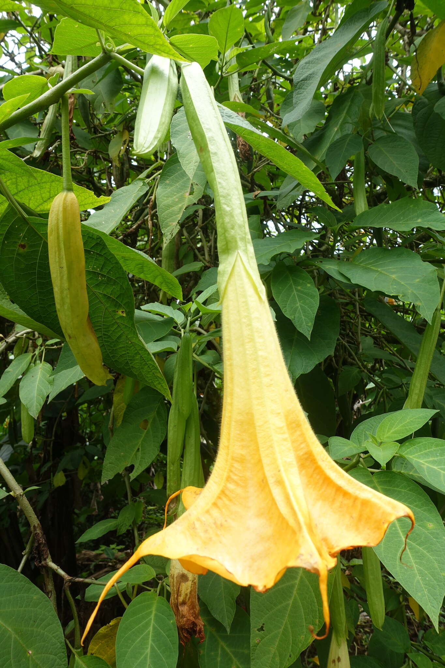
Can you estimate how wide the green stem at pixel (66, 146) actually is? Answer: 0.4 cm.
need width of the yellowing wilted bud at pixel (72, 285) Answer: 1.8 cm.
Work out how far the yellowing wilted bud at pixel (72, 285) is from the green stem at pixel (66, 146). Answer: 8.4 cm.
